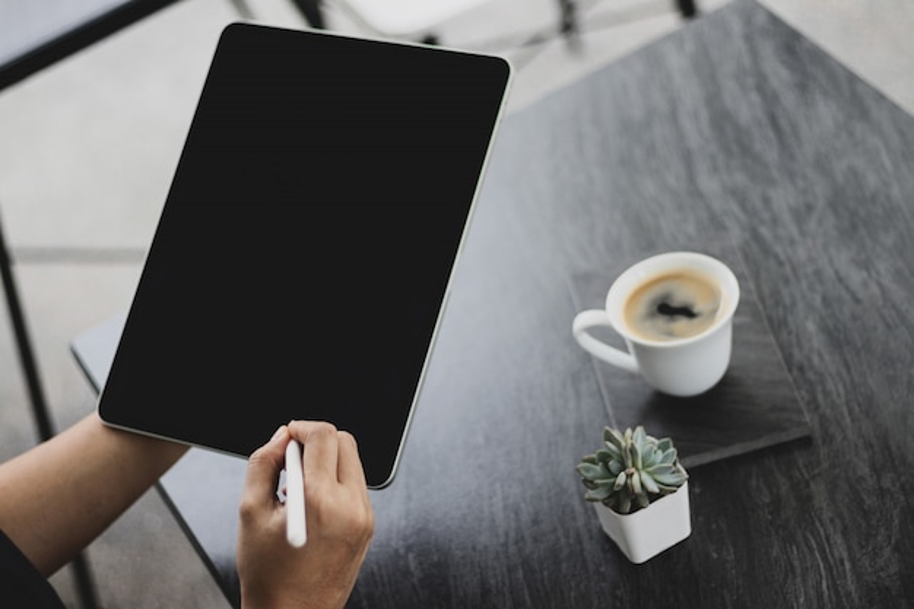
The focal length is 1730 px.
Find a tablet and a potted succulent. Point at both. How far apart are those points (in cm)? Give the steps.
Tablet: pixel (308, 243), depth: about 113.2 cm
Potted succulent: pixel (638, 492), depth: about 103.3 cm
Offset in the image plane: about 25.6 cm
Depth offset = 113.2 - 103.3 = 9.9 cm
Total distance = sqrt(offset in the image plane^2 + depth offset^2) = sqrt(25.6^2 + 9.9^2) = 27.4 cm
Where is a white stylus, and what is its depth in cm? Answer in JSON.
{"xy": [295, 497], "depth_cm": 98.1}
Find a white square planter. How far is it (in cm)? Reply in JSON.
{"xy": [648, 526], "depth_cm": 105.1}
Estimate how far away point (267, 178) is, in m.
1.158
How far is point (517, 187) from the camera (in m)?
1.354
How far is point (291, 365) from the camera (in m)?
1.113
